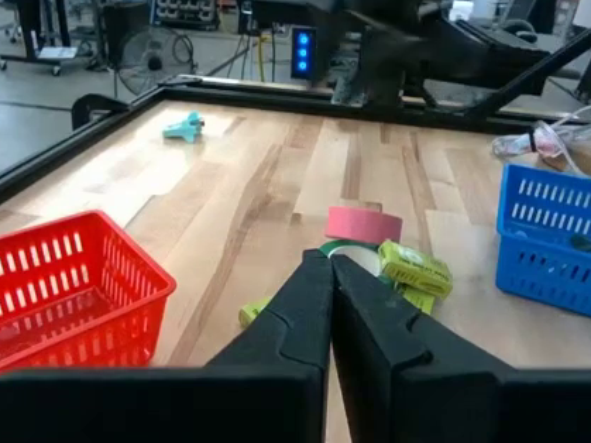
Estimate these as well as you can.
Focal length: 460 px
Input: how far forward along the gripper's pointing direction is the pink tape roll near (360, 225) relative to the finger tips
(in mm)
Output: In the pointing direction, the distance still to close between the jaws and the pink tape roll near (360, 225) is 221 millimeters.
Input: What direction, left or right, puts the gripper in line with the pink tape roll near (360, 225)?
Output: The pink tape roll near (360, 225) is positioned to the gripper's right.
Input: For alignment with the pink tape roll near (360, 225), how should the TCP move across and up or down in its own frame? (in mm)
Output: Aligning the claw with the pink tape roll near (360, 225) in the tool frame takes 44 millimeters right and 85 millimeters down.
